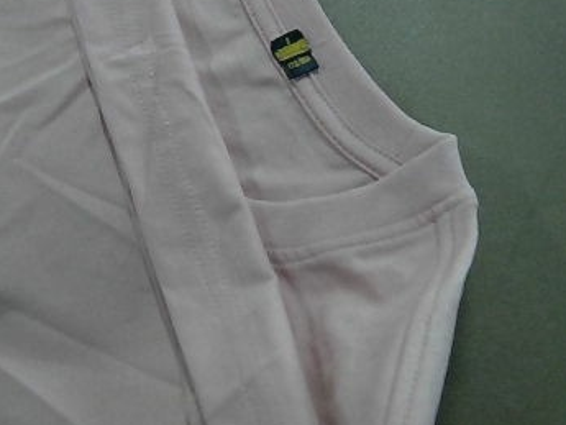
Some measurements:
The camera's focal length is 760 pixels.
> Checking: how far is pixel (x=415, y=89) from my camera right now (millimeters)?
Maybe 252 millimeters.
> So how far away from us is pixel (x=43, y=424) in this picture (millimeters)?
Its depth is about 229 millimeters.
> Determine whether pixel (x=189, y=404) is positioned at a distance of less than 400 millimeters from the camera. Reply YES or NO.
YES
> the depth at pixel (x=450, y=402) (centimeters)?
22 centimeters, roughly.
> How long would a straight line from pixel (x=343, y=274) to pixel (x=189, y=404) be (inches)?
Approximately 2 inches.
